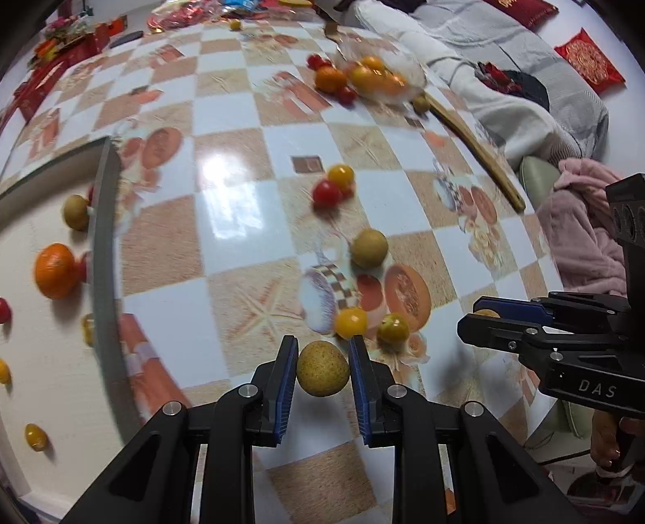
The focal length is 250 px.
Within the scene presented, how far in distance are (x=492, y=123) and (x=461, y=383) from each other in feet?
3.13

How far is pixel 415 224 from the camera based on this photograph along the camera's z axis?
8.33 inches

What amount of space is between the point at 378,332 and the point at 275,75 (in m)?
0.30

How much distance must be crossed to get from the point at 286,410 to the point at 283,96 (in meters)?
0.28

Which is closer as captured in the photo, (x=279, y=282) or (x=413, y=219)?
(x=279, y=282)

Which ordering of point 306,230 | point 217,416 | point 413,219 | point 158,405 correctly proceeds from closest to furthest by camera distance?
point 217,416, point 158,405, point 306,230, point 413,219

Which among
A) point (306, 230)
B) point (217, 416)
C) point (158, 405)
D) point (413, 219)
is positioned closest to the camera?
point (217, 416)

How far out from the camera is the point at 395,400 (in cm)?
7.1

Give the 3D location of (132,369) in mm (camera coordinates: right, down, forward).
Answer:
(-122, 67, 118)

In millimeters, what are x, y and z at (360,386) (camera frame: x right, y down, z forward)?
(14, 44, 82)

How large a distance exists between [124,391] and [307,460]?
12.3 cm

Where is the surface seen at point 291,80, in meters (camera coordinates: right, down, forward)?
(-0.037, -0.218, 0.246)

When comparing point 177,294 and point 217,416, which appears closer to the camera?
point 217,416

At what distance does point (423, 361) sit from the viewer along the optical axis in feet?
0.56

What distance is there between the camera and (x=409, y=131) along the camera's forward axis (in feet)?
0.87

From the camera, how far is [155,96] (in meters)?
0.20

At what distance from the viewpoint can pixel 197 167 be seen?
0.582 feet

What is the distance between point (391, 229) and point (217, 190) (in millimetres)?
141

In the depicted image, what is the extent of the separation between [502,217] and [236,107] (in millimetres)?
330

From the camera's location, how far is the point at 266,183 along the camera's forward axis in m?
0.19

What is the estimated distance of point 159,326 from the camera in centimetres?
13.4

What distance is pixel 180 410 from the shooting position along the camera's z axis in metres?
0.06

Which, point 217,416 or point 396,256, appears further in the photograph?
point 396,256
